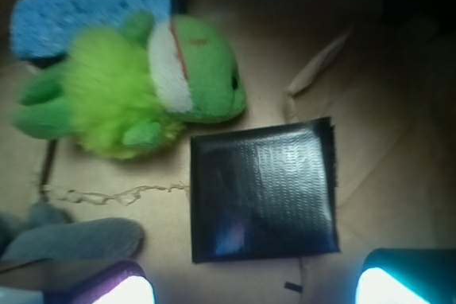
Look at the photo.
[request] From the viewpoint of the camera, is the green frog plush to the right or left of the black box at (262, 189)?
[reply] Left.
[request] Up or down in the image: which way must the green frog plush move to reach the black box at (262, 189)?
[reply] Down.
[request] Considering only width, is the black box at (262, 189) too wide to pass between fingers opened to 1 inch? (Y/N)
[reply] Y.
